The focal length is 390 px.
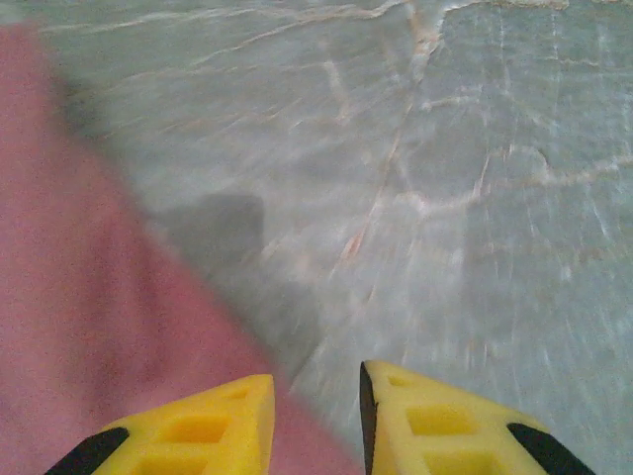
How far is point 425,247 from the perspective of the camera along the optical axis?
5.74 inches

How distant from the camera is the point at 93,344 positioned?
0.121m

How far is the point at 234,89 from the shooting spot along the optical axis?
12.8 centimetres

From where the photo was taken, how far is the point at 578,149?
0.161 metres

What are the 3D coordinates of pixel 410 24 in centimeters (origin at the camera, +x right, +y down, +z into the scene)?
(3.7, -7.9, 14.2)

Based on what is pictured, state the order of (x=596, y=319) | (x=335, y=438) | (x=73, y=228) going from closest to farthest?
1. (x=73, y=228)
2. (x=335, y=438)
3. (x=596, y=319)

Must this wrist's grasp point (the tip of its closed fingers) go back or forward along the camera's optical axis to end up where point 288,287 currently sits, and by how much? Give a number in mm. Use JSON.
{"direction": "forward", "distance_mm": 41}

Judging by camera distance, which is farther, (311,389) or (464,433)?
(311,389)

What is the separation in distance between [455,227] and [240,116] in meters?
0.089

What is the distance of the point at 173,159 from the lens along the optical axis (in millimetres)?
125

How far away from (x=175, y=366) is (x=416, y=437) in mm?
90

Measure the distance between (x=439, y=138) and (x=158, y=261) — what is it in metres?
0.109

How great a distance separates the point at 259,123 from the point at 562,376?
0.159m

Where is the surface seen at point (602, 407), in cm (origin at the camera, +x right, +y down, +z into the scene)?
(12.6, 7.3, 16.7)

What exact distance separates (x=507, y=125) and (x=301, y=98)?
0.274ft

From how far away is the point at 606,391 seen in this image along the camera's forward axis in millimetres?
168

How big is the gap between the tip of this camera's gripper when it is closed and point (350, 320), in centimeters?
4.8

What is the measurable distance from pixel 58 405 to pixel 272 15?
14.3cm

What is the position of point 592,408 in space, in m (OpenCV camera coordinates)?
(0.121, 0.073, 0.166)

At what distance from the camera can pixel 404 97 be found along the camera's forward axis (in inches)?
5.60

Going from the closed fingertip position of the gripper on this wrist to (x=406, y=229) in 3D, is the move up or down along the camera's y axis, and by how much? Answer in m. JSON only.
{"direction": "up", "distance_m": 0.038}

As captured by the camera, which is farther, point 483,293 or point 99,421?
point 483,293

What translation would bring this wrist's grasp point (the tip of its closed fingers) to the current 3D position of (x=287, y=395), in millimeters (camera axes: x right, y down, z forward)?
(-10, 20, 42)

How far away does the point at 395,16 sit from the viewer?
0.462 ft

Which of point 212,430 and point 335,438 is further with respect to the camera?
point 335,438

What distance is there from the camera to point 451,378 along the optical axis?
0.150 m

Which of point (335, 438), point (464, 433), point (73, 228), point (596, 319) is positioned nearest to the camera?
point (464, 433)
